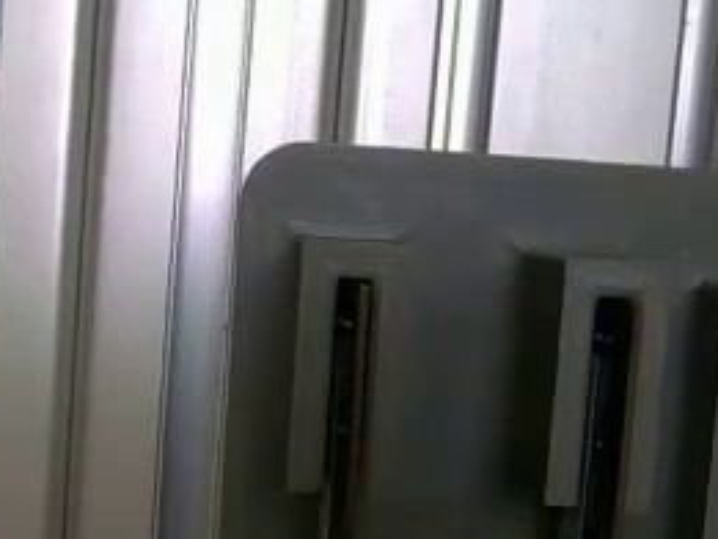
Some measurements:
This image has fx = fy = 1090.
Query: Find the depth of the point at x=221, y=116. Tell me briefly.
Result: The depth is 176 millimetres.
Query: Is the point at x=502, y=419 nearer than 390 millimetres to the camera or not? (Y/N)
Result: Y
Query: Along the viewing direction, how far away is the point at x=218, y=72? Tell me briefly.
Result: Maybe 175 millimetres.
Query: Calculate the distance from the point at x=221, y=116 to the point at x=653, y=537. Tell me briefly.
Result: I get 95 millimetres.
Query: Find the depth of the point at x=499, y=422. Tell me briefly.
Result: 172 millimetres.
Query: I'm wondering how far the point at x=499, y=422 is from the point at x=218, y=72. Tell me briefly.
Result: Roughly 71 millimetres.
